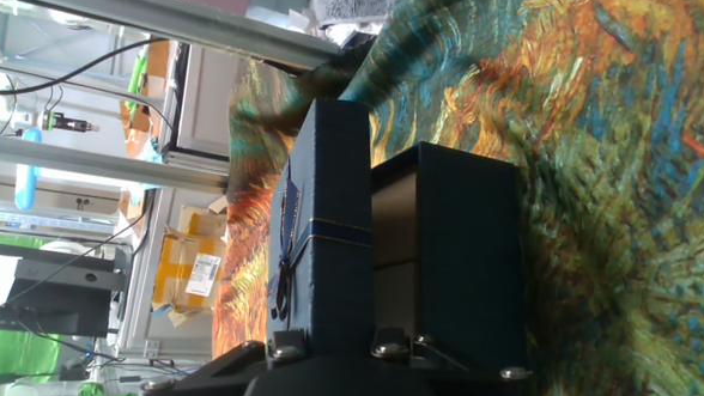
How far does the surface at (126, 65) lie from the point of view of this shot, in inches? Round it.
189 inches

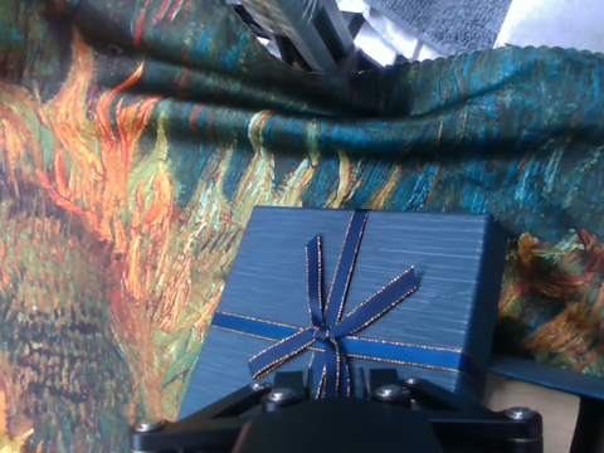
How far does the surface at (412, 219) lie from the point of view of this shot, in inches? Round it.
12 inches

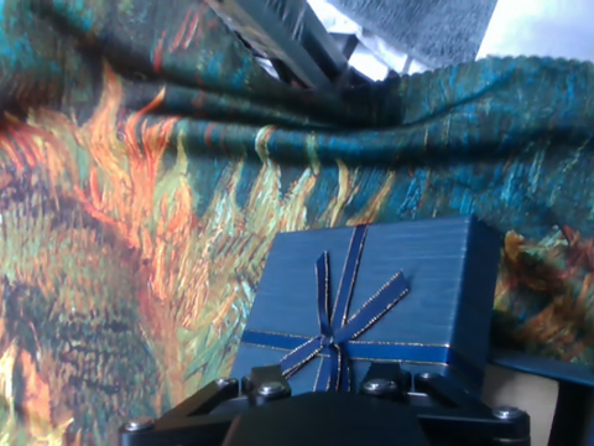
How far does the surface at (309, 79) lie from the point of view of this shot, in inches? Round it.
13 inches

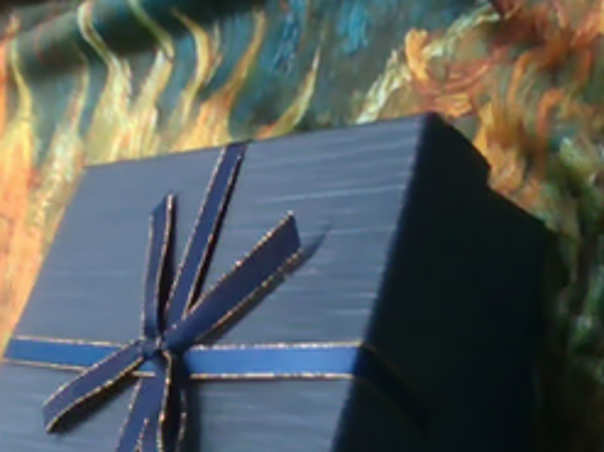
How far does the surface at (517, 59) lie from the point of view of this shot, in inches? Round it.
15 inches

